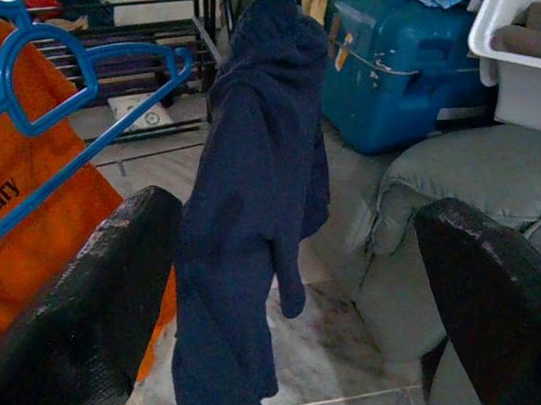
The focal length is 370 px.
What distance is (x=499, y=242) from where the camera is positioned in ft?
0.240

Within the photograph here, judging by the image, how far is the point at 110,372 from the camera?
0.065 metres

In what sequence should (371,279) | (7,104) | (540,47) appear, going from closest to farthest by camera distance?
(7,104)
(540,47)
(371,279)

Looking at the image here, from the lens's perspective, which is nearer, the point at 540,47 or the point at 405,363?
the point at 540,47

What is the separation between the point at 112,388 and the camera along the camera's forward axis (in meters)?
0.066

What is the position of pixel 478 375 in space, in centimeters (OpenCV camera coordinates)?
(4.3, 3.6, 7.6)

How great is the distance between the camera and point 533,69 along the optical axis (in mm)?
505

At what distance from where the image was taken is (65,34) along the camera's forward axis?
10.08 inches

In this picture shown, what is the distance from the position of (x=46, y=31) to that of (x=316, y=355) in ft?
2.676

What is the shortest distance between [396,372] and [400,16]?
0.729m

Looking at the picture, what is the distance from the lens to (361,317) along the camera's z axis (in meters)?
0.866

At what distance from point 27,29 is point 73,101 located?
5.7 centimetres

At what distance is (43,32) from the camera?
23.8 cm

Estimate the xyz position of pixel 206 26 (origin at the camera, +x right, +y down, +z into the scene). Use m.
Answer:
(-0.191, -0.526, 1.066)

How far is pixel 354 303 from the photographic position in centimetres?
94.4

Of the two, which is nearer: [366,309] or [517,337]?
[517,337]

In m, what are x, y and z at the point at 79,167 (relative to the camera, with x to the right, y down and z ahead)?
(-0.156, -0.029, 0.291)

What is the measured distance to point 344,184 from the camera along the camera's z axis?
697 mm

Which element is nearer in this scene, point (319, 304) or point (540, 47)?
point (540, 47)

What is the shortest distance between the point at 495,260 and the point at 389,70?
0.558 metres

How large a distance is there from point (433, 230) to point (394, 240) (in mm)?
557

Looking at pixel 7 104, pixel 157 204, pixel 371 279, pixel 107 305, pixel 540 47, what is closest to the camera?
pixel 107 305

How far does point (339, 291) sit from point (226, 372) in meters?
0.706
